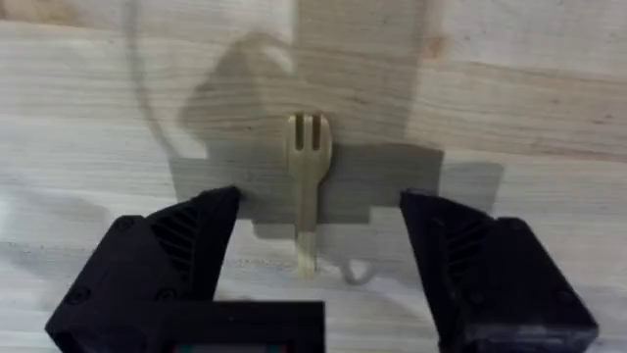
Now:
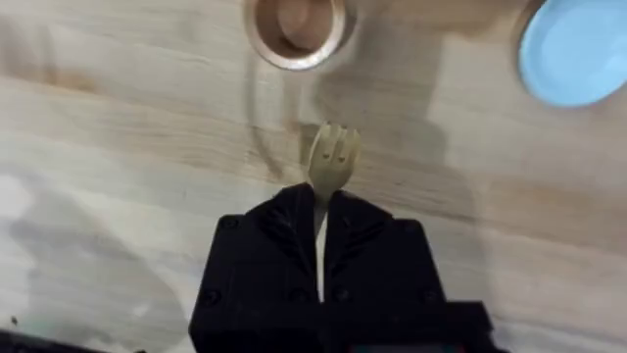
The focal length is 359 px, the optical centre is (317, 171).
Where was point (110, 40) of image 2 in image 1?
out of view
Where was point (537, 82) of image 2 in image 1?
out of view
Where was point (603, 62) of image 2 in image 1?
out of view
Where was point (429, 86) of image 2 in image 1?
out of view
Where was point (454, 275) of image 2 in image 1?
out of view
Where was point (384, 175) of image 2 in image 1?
[578, 109]
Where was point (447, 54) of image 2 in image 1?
out of view
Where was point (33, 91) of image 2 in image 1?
out of view
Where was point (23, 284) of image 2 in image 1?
[36, 317]
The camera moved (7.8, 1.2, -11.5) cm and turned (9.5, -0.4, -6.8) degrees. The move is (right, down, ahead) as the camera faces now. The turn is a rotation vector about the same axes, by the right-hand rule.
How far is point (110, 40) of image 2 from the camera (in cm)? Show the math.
Same point in image 1: out of view, so can't triangulate
Depth by eye ≈ 26.9 cm
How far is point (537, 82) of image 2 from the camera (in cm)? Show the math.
Same point in image 1: out of view, so can't triangulate
Depth by eye ≈ 25.0 cm
